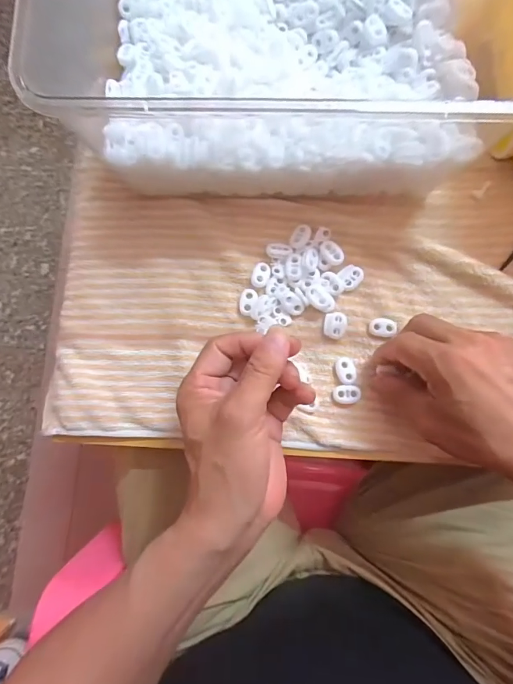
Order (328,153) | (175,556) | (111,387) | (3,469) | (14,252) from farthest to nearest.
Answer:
(14,252) > (3,469) > (111,387) > (328,153) > (175,556)

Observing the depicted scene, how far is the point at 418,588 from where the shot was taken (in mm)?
376

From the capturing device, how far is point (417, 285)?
0.34 meters

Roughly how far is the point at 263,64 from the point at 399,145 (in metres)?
0.12

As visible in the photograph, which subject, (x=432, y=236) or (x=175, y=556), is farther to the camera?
(x=432, y=236)

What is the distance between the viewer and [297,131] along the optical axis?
30.1cm

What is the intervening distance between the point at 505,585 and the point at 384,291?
0.28 metres

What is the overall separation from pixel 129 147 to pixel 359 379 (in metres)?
0.25

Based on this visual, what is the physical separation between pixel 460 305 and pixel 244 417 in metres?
0.22

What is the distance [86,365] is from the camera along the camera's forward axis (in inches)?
13.27

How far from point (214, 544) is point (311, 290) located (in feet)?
0.66

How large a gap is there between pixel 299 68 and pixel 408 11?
0.295 feet

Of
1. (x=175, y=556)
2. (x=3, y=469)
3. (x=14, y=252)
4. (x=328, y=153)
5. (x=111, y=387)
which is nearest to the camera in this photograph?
(x=175, y=556)

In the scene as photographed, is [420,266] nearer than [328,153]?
No

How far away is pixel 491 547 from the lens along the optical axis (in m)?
0.35

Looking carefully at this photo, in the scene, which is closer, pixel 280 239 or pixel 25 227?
pixel 280 239

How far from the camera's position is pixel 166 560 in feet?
0.80

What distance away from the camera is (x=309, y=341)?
34.2 centimetres

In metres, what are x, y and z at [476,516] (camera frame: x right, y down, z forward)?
(0.192, 0.153, 0.355)

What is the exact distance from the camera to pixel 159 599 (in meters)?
0.24

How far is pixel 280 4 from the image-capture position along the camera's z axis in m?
0.34

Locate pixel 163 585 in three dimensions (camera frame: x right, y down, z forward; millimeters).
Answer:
(-55, 144, 240)

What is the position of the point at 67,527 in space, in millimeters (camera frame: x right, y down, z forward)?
(-371, 364, 795)
